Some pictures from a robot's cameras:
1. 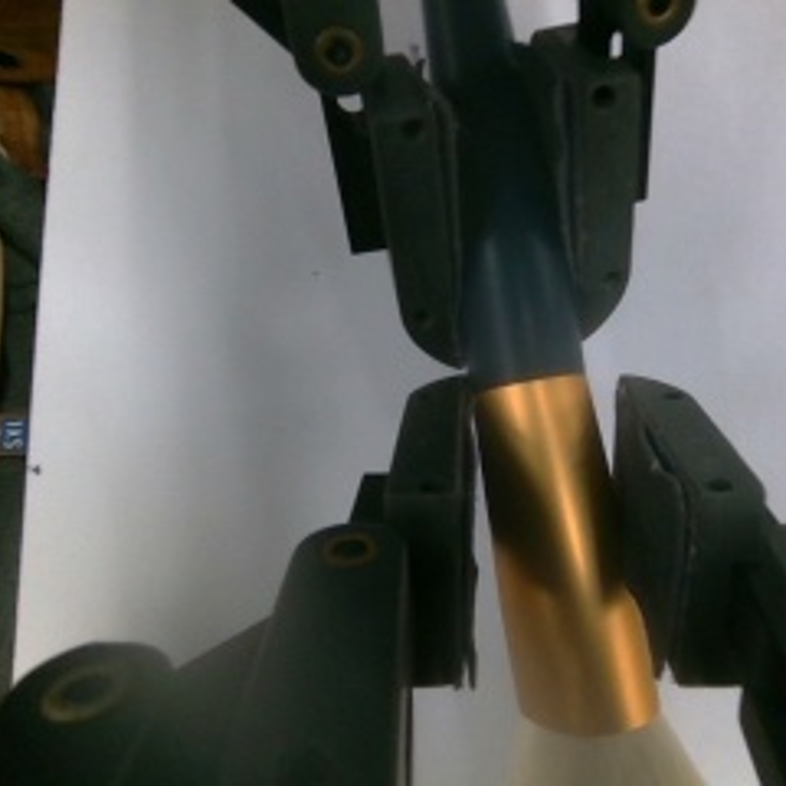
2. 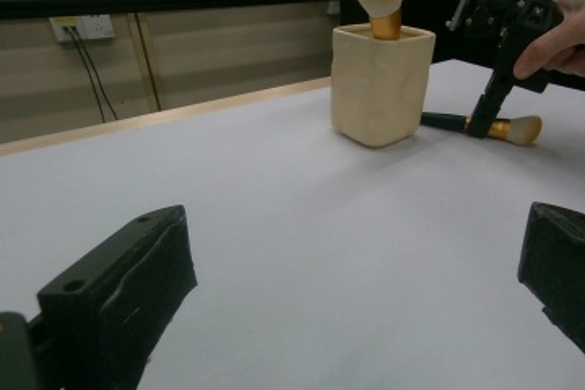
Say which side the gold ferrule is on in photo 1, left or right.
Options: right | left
right

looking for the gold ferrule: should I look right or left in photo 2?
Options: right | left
right

